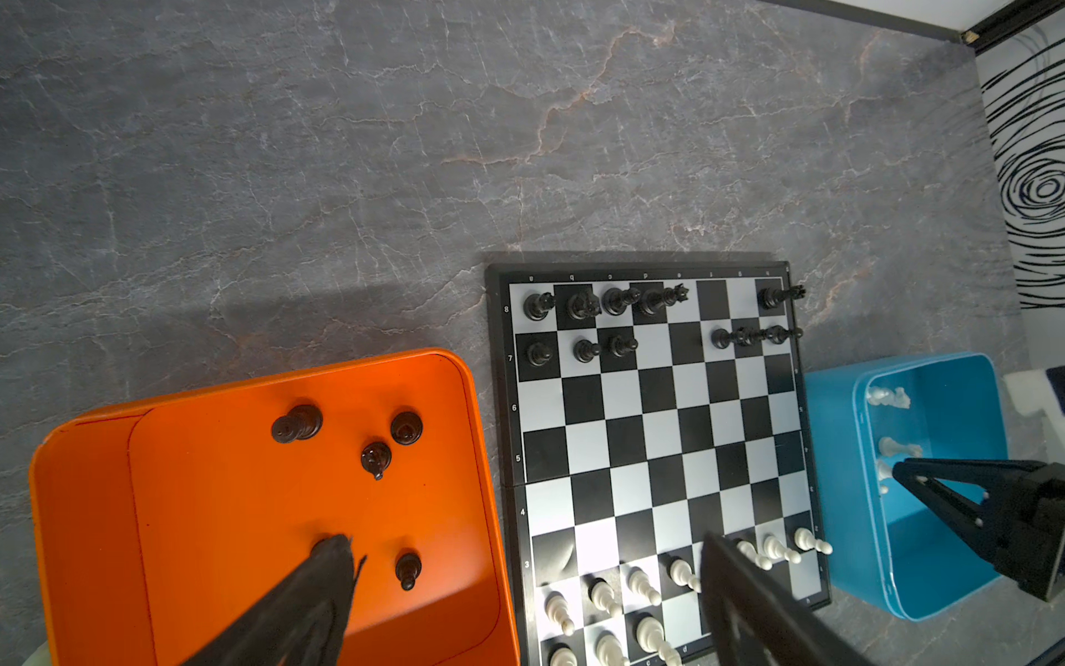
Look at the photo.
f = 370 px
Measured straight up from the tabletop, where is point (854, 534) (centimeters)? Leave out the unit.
3.5
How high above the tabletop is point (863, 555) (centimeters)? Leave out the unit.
3.8
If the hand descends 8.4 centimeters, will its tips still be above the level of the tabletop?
Yes
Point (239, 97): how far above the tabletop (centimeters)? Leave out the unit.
0.0
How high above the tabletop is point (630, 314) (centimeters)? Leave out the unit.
1.5
